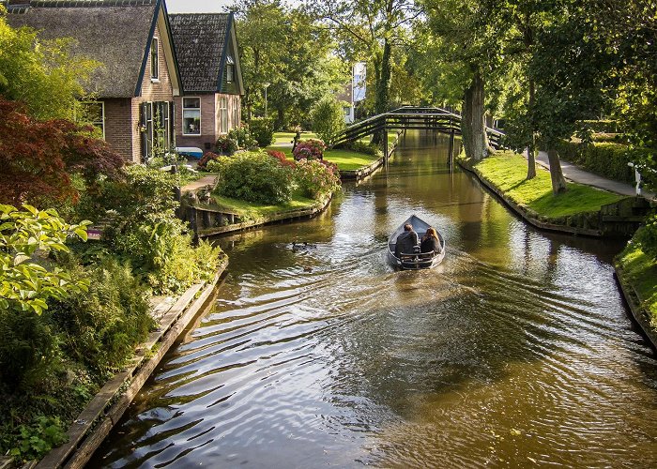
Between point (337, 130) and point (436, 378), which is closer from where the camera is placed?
point (436, 378)

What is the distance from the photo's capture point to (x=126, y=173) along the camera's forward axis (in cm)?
2009

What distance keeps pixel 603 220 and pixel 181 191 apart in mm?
15265

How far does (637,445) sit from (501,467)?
240cm

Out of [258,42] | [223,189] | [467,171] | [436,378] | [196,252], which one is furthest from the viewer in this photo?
[258,42]

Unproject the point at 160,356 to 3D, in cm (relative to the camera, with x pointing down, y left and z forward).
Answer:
(244, 335, 1481)

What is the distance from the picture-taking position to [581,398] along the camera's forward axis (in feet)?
43.5

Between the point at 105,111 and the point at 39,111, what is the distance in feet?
24.6

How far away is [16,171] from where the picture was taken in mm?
14320

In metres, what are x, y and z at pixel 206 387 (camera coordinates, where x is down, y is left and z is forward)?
(2.83, 2.24, 13.73)

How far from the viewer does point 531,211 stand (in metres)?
30.6

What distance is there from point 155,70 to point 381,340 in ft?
75.7

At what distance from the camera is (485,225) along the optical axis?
97.8ft

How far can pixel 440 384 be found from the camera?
13734 mm

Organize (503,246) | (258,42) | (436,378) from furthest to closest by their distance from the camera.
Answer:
(258,42) > (503,246) > (436,378)

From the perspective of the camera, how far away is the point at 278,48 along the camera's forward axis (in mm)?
63719

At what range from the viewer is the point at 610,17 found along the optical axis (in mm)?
18391

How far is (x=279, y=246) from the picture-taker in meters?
25.7

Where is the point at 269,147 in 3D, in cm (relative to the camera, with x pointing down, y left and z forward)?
(-631, 427, 5416)

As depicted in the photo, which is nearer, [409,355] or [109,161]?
[409,355]

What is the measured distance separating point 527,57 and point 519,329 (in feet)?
54.3

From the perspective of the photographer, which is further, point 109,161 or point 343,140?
point 343,140

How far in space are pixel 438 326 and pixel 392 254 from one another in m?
5.53
